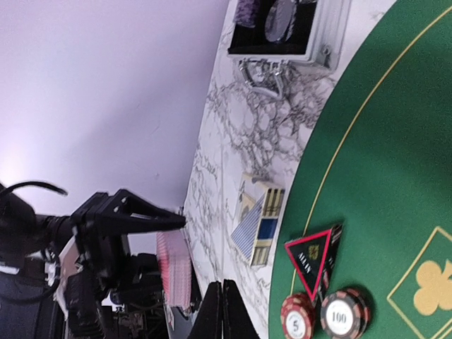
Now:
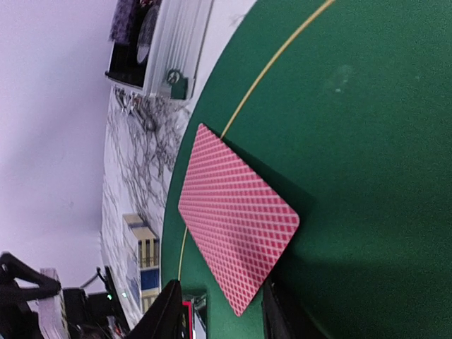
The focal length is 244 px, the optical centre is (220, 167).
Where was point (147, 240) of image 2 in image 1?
[276, 189]
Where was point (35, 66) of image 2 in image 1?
[139, 41]
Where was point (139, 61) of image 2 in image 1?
[271, 40]
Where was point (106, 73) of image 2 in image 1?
[229, 50]
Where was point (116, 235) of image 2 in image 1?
[209, 203]
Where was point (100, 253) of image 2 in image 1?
hidden
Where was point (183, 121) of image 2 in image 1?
[326, 86]
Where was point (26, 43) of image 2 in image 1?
[131, 20]
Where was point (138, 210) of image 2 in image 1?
[256, 170]
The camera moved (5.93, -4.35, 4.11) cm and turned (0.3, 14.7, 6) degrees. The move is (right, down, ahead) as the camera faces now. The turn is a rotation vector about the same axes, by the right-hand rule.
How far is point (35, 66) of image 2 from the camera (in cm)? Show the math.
Same point in image 1: (139, 41)
Lens distortion: too large to triangulate
Depth by eye ≈ 38.1 cm
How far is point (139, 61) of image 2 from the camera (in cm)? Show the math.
Same point in image 1: (271, 40)
Lens distortion: too large to triangulate
Depth by eye ≈ 22.4 cm
